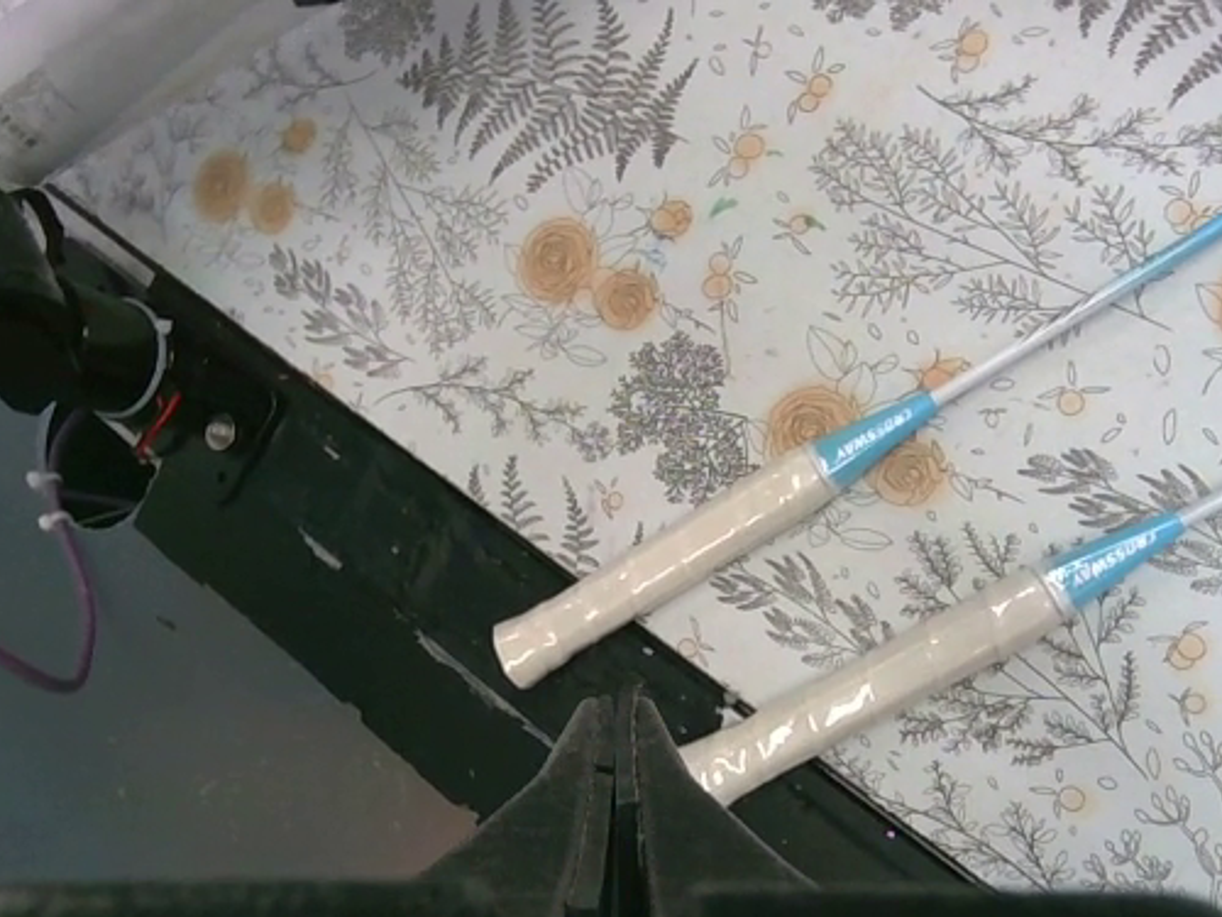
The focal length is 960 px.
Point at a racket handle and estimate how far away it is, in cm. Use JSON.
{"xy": [775, 500], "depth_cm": 38.1}
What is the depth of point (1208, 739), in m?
0.340
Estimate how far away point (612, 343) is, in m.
0.430
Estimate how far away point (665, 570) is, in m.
0.397
